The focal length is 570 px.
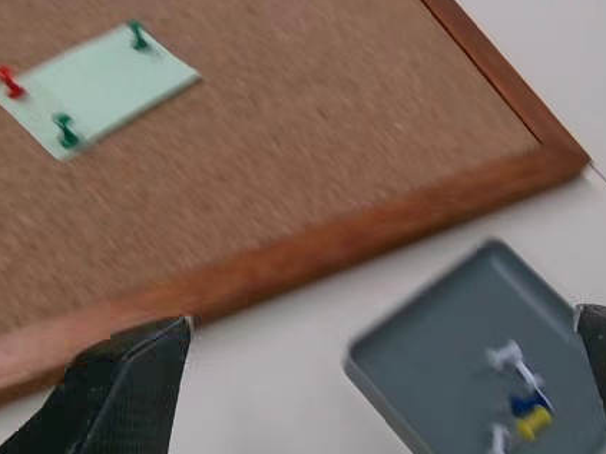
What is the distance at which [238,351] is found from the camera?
0.211 metres

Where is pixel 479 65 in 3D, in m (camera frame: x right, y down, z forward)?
(0.095, -0.087, 0.304)

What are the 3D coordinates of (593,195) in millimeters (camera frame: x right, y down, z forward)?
(148, -16, 279)

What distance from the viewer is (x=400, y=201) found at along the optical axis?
24.6 cm

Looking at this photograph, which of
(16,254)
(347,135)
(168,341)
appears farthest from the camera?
(347,135)

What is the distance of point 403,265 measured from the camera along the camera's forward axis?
240 millimetres

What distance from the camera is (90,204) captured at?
22.9 centimetres

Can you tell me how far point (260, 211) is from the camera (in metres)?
0.236

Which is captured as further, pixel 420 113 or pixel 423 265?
pixel 420 113

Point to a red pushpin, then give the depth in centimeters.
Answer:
(7,80), 25.3 centimeters

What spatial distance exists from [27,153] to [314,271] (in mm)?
128

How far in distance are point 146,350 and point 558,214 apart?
0.788 ft

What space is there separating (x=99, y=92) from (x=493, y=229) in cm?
18.9

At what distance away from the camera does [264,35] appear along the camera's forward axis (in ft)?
0.968

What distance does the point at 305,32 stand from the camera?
301mm

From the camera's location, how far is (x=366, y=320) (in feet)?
0.739

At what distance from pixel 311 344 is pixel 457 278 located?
0.071 meters

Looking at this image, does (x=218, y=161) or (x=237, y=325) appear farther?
(x=218, y=161)
